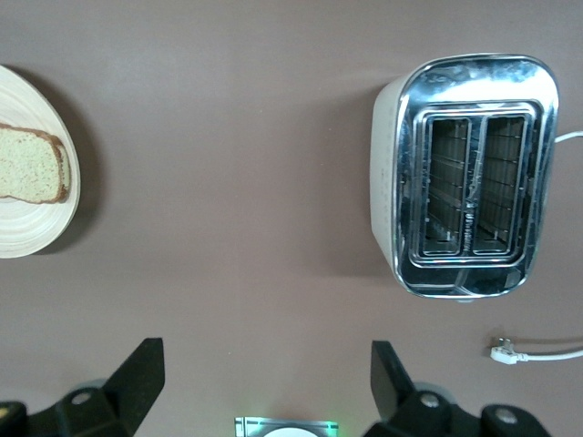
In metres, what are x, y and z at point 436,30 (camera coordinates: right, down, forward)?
(0.196, -0.260, 0.480)

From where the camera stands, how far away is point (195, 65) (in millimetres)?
506

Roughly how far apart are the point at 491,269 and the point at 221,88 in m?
0.423

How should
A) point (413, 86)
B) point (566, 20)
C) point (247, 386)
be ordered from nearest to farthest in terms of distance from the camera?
1. point (413, 86)
2. point (566, 20)
3. point (247, 386)

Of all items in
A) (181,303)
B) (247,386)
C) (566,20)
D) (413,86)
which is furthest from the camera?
(247,386)

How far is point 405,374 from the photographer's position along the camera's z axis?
11.9cm

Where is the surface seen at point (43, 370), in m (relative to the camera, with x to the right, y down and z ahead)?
(-0.477, 0.287, 0.665)

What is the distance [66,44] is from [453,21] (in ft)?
1.806

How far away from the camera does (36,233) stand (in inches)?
21.80

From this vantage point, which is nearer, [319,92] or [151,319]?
[319,92]

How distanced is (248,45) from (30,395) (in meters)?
0.766

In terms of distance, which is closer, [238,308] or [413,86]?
[413,86]

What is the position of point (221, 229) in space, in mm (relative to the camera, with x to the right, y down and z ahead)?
(-116, 16, 571)

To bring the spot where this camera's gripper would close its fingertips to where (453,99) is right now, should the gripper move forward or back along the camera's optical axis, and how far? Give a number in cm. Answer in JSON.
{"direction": "forward", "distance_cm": 16.7}

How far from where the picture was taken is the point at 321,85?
0.505 meters

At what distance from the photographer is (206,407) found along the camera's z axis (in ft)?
2.194

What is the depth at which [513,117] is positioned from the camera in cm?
35.3

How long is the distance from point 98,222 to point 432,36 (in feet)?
1.913

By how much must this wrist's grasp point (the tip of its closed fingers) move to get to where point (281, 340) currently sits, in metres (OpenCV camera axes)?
(-0.010, 0.154, 0.456)

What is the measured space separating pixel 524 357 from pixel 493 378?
0.226ft

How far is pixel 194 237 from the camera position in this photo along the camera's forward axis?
1.893 ft

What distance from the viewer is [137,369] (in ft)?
0.408

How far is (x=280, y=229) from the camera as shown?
566 mm

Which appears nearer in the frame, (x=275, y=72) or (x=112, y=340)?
(x=275, y=72)

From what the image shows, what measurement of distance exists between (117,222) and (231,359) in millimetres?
311

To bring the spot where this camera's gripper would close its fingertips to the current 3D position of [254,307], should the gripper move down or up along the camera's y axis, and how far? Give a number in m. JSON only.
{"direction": "down", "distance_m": 0.090}

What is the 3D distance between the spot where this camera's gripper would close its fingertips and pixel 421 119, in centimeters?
27.0
